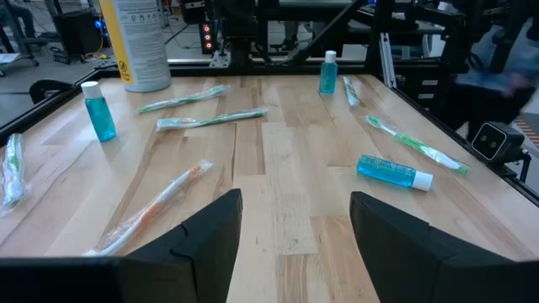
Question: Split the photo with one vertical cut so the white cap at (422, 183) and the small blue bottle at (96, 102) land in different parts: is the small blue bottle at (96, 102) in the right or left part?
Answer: Left.

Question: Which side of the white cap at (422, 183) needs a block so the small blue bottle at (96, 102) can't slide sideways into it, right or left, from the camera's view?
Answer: Left.

